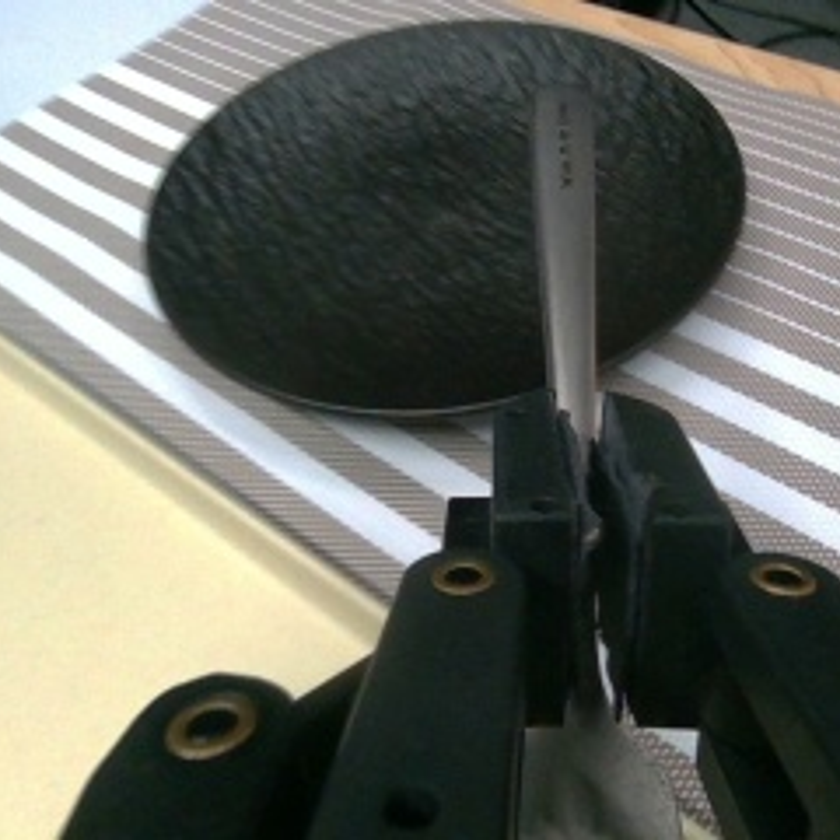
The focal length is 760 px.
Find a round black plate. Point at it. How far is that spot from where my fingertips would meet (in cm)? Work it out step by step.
Where the fingertips would meet: at (562, 463), depth ≈ 11.2 cm
Round black plate: at (341, 218), depth ≈ 28.0 cm
Ahead = object depth − fingertip depth = 28.0 − 11.2 = 16.8 cm
Right of the fingertips ≈ -6.8 cm
Down from the fingertips ≈ -8.0 cm
Total distance = √(ahead² + right² + down²) = √(16.8² + (-6.8)² + (-8.0)²) = 19.8 cm
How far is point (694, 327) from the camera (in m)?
0.250
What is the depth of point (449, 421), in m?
0.235
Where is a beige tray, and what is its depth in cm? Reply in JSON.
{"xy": [15, 572], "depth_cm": 21.1}
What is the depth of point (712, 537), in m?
0.074
